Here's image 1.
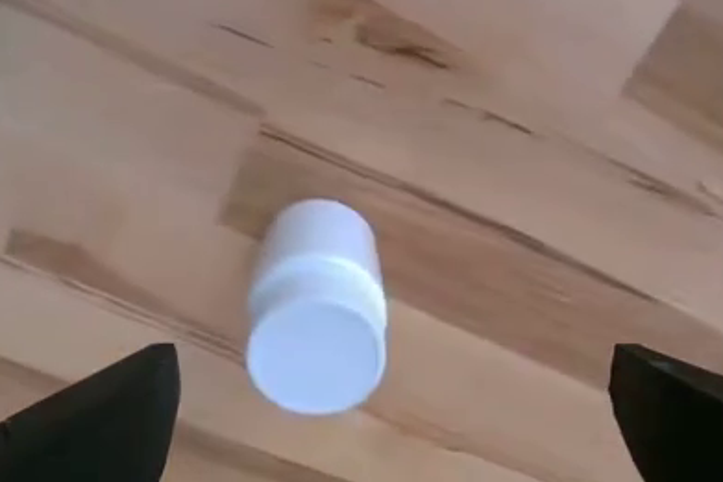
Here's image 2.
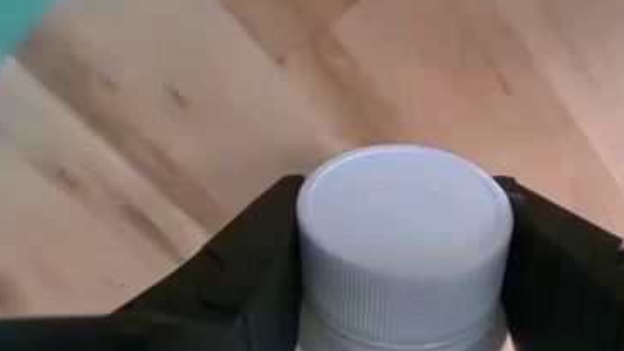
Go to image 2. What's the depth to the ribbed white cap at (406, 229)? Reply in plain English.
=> The depth is 3.3 in.
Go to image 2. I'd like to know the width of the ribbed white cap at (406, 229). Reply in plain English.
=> Just about 1.2 in.
